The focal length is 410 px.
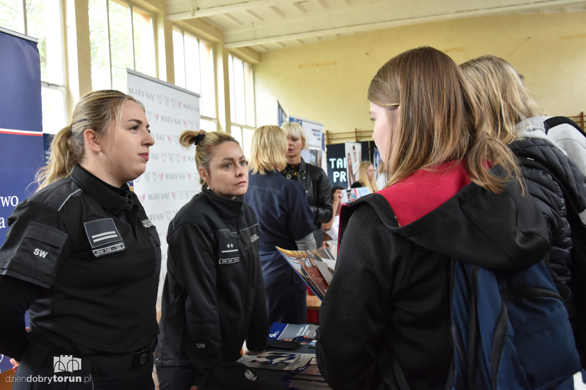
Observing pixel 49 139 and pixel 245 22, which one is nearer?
pixel 49 139

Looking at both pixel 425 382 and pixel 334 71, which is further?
pixel 334 71

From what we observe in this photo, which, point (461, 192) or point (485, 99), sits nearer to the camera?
point (461, 192)

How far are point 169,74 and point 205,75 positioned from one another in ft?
6.37

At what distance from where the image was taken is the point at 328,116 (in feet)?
40.3

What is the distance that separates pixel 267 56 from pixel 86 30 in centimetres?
707

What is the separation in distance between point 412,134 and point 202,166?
1381mm

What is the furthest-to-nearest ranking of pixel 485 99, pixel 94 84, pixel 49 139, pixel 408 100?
pixel 94 84 > pixel 49 139 > pixel 485 99 > pixel 408 100

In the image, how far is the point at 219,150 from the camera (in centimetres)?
204

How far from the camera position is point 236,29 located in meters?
10.5

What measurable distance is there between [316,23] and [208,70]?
295 centimetres

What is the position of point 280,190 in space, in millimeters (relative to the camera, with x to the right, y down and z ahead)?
(-77, -30, 2527)

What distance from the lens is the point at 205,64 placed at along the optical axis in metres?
10.2

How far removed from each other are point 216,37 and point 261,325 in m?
9.70

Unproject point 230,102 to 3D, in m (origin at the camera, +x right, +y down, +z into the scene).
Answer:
(-1.76, -2.62, 11.48)

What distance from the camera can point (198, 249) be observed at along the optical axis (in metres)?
1.68

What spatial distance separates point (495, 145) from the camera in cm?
87

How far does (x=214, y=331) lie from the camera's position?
5.24 ft

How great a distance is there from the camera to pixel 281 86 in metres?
12.6

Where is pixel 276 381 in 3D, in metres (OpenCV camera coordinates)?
(-0.06, 0.62, 1.35)

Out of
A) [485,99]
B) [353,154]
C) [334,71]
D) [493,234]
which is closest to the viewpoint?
[493,234]

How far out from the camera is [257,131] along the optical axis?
2.84 metres

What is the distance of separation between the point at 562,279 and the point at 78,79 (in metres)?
6.61
